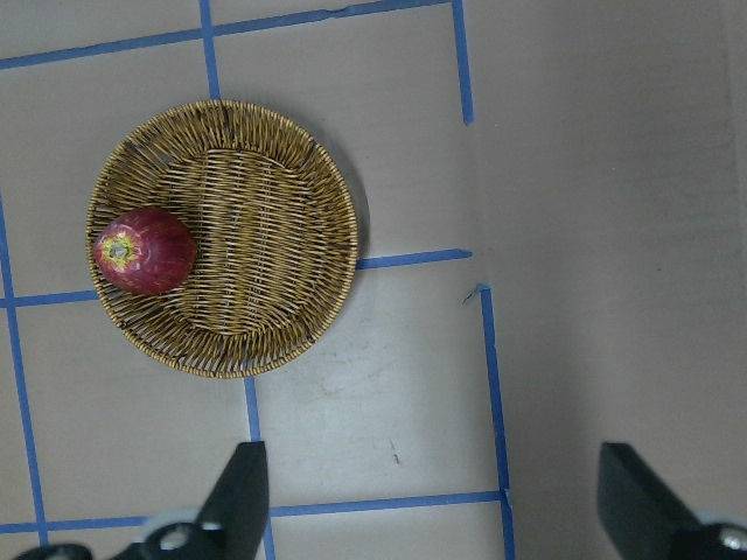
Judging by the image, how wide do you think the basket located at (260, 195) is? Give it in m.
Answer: 0.254 m or so.
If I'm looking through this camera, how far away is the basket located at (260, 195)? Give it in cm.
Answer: Roughly 52.0 cm.
